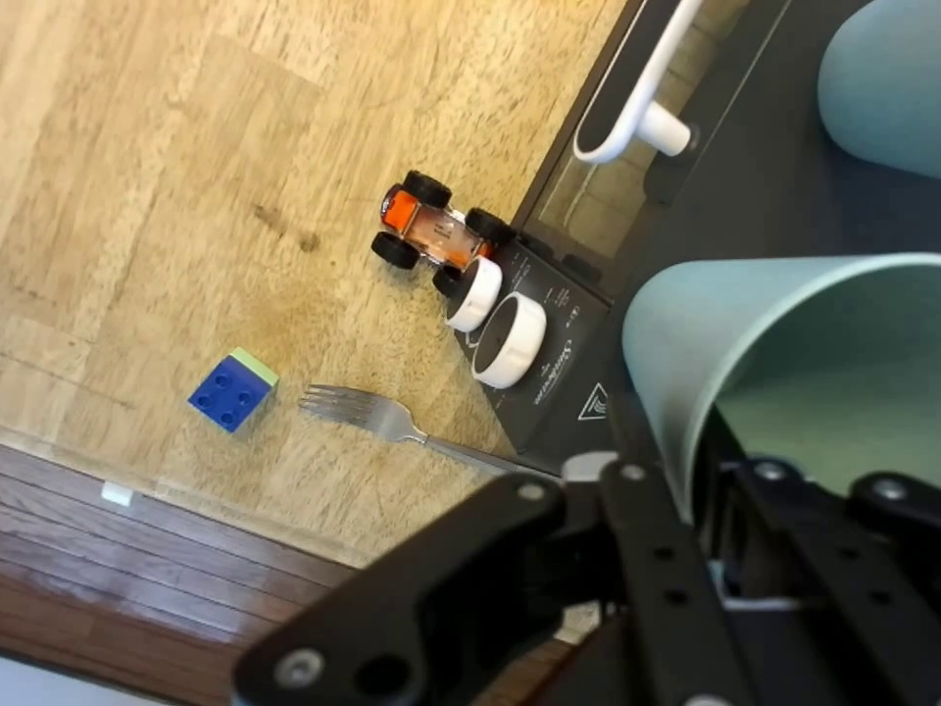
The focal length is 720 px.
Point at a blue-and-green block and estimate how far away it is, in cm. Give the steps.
Location: (238, 383)
Edge pixels: (210, 418), (258, 361)
Apparent size = sqrt((258 - 210)^2 + (418 - 361)^2) = 75 px
Real size: about 4.6 cm
Depth = focal length * real size / apparent size = 720 * 4.6 / 75 = 44.2 cm
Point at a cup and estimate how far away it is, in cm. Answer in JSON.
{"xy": [883, 361], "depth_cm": 20.1}
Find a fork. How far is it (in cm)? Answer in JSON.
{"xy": [347, 405], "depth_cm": 46.5}
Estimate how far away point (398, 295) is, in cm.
45.8
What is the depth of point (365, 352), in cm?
46.5
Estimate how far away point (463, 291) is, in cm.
38.9
